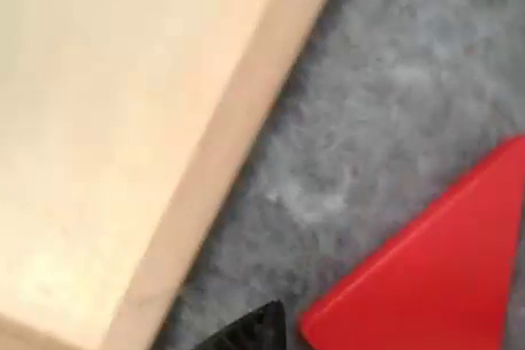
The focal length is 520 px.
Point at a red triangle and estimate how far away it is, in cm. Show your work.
Location: (410, 327)
Edges: (325, 296), (504, 322)
Size in pixels = sqrt((504 - 325)^2 + (322 - 296)^2) = 181 px
Actual size ≈ 4.3 cm
Depth = focal length * actual size / size in pixels = 520 * 4.3 / 181 = 12.4 cm
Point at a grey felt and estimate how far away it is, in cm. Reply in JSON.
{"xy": [433, 60], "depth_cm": 11.8}
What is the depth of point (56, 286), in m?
0.12
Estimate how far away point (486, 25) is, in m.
0.12
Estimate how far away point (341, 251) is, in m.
0.12
